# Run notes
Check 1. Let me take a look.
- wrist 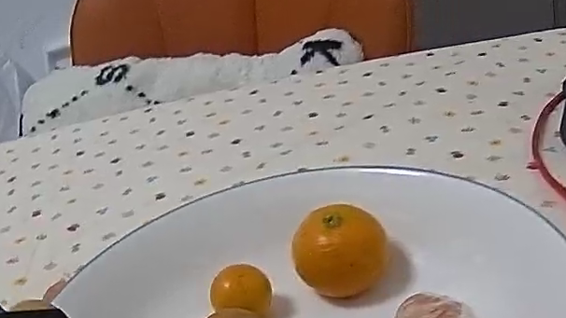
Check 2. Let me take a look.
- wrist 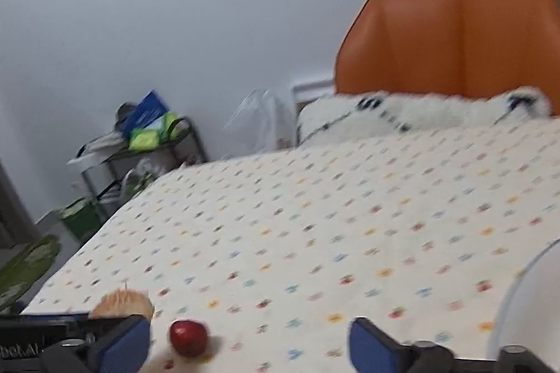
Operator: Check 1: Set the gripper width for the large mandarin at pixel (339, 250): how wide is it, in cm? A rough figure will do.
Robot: 4 cm
